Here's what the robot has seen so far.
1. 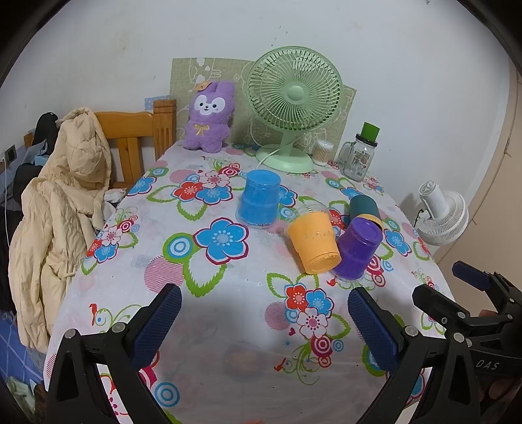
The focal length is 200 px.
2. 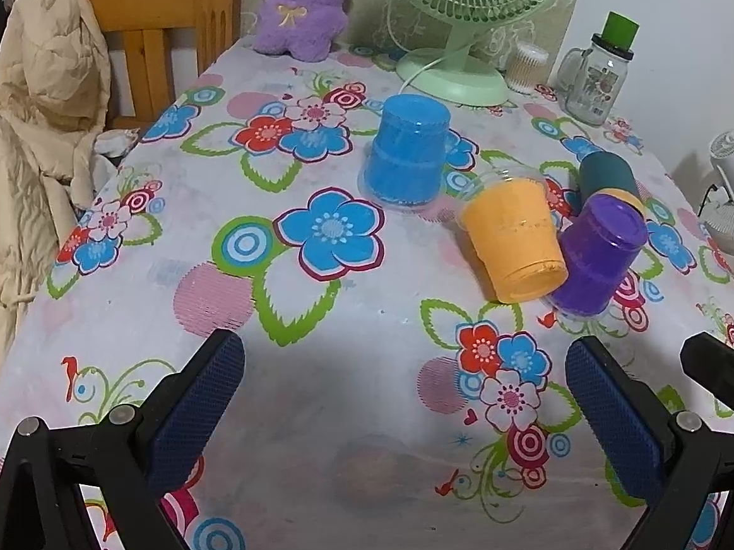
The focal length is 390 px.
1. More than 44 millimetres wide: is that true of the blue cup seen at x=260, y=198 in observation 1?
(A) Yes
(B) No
A
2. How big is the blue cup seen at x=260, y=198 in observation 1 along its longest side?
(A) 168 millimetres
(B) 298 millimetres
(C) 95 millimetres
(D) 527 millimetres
C
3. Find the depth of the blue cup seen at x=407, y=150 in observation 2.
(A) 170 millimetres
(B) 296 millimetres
B
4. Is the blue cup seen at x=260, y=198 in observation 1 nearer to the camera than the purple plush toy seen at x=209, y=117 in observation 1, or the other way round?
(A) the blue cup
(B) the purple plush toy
A
